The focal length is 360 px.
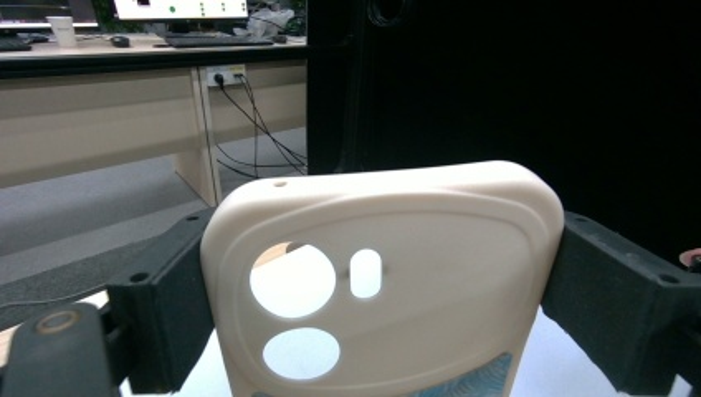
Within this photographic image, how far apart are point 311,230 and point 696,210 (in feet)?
3.36

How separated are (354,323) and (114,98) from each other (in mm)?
1584

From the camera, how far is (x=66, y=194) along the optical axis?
186.4 cm

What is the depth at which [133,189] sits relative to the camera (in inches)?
76.24

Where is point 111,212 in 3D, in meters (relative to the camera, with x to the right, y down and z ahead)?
(-1.156, 0.067, 1.729)

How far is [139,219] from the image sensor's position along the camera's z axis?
1.69 meters

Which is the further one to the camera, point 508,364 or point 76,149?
point 76,149

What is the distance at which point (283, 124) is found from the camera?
185.2 cm

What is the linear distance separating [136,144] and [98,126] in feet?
0.48

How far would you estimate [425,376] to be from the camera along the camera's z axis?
9.3cm

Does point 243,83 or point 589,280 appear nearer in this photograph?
point 589,280

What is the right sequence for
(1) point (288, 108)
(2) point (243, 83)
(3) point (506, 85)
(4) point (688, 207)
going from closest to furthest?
1. (4) point (688, 207)
2. (3) point (506, 85)
3. (2) point (243, 83)
4. (1) point (288, 108)

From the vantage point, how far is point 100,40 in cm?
141.8

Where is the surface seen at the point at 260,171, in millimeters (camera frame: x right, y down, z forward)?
(-526, -163, 2118)

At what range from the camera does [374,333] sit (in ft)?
0.29

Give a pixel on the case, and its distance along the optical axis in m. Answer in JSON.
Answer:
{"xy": [389, 273], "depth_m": 0.082}

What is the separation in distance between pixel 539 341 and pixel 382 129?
1.15m

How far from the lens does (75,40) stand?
131.4cm
